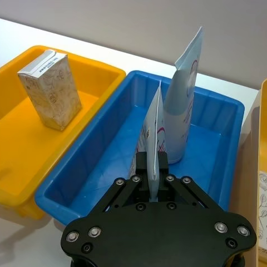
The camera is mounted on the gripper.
Operator: Which has the larger distance to the camera, the tall pale-blue tube near 183,105 or the cream speckled box near 50,89?
Robot: The cream speckled box.
Operator: Give me the depth of the spot at 124,224.
Robot: 4.3 in.
Operator: From the camera, how far is the spot at 160,169?
Robot: 6.1 in.
Operator: how far is it the tall pale-blue tube near 183,105 to the cream speckled box near 50,89
Robot: 7.0 in.
Operator: i need the depth for the spot at 247,164
Robot: 8.8 in.
